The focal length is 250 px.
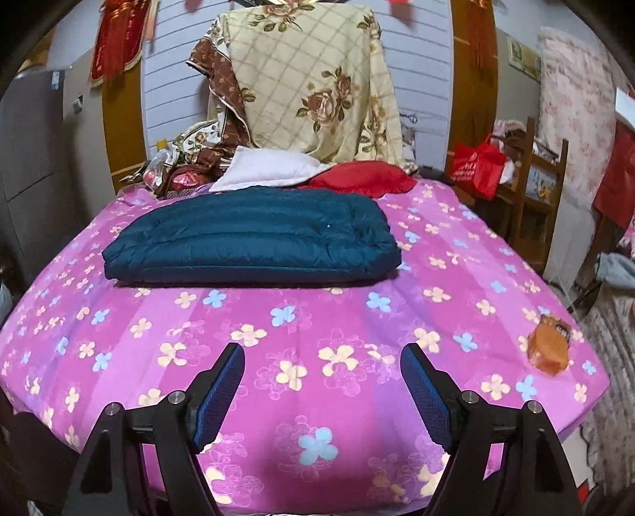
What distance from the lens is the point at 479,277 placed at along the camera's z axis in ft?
1.344

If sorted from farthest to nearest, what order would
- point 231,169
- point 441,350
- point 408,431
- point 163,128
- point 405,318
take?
point 163,128
point 231,169
point 405,318
point 441,350
point 408,431

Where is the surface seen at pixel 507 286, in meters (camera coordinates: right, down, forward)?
(0.382, 0.047, 0.386)

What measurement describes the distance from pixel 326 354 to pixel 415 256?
29.2cm

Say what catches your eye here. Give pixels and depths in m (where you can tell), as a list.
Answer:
- orange packet (550, 346)
- red bag (477, 165): 1.010 m
- bed (337, 338): 0.297 m

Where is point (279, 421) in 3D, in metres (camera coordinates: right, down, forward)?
(-0.038, 0.160, 0.202)

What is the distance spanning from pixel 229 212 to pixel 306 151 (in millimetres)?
792

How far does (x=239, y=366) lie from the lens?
0.322 ft

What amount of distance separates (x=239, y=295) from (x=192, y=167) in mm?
881

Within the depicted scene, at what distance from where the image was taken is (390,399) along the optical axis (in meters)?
0.222

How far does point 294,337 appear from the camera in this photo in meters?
0.298

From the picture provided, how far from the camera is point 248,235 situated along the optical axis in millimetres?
379

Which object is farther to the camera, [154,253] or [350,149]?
[350,149]

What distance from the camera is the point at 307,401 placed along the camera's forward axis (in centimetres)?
22.2

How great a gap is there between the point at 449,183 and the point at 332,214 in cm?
108.7

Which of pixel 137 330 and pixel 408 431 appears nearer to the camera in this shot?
pixel 408 431

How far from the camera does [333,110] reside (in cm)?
98.4

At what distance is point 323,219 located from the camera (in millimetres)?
431
